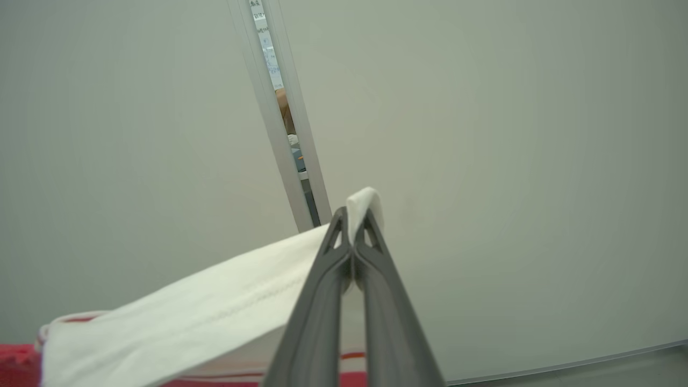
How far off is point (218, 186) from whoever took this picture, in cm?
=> 60.2 centimetres
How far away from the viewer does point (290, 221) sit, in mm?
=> 632 millimetres
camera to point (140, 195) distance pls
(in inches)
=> 23.4 inches
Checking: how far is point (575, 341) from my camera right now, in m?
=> 0.729 metres
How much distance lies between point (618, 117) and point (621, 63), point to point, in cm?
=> 11.2 centimetres
